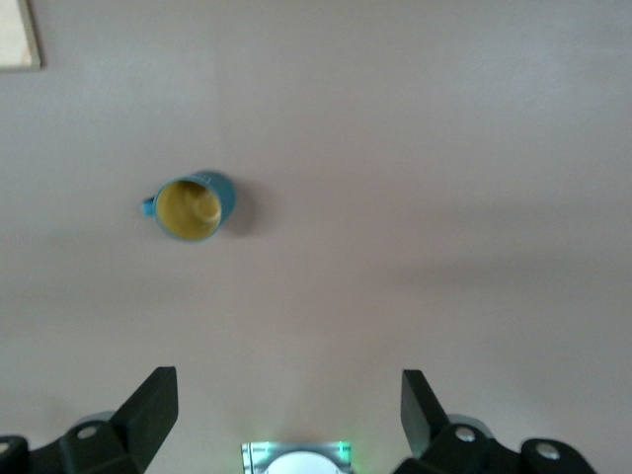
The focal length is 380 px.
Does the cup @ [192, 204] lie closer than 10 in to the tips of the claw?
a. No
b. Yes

a. No

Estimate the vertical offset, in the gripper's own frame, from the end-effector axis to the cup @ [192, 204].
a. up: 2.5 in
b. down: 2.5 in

a. up: 2.5 in

